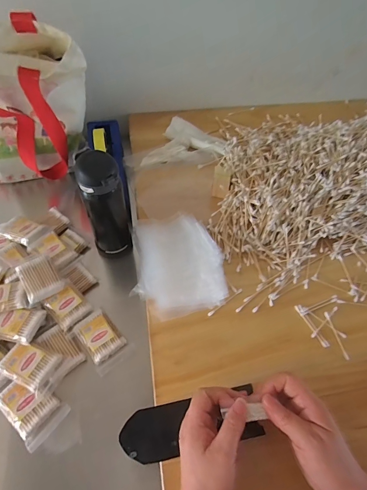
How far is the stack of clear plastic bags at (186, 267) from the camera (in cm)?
51.0
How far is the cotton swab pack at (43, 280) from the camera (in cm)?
50.7
